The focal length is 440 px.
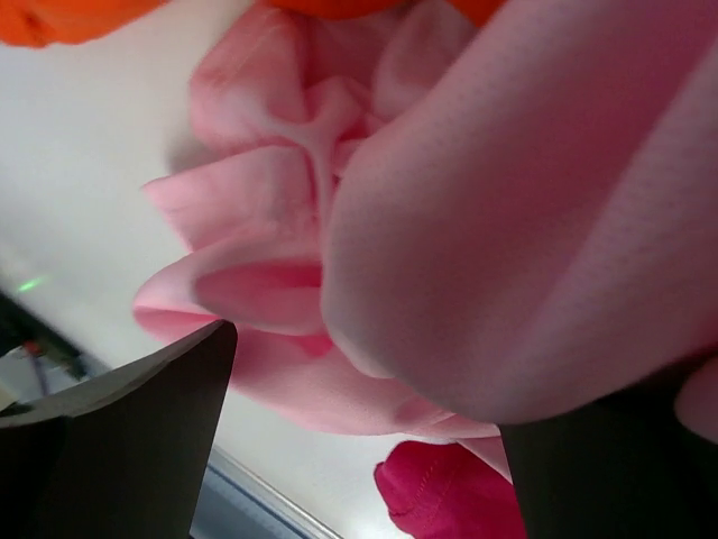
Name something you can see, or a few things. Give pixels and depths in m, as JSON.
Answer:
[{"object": "pink shirt", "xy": [505, 225], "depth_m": 0.078}]

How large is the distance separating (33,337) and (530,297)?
0.540 metres

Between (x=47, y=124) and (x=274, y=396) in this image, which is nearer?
(x=274, y=396)

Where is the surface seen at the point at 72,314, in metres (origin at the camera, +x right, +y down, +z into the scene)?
(-0.247, 0.034, 0.372)

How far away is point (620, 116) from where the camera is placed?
7.1cm

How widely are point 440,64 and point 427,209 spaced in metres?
0.046

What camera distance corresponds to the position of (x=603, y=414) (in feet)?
0.248

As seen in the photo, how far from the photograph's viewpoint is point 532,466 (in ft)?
0.355

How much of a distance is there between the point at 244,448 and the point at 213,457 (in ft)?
0.264

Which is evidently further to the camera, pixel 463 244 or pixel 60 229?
pixel 60 229

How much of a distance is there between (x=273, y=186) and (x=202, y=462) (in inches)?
3.23

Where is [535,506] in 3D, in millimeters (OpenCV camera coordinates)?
(43, 57, 106)

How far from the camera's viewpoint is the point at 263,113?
12.0 cm

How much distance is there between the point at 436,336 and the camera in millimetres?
85

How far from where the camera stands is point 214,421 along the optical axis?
132mm

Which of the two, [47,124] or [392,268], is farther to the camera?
[47,124]

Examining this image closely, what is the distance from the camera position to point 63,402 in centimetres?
8.1

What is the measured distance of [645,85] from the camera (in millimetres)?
69
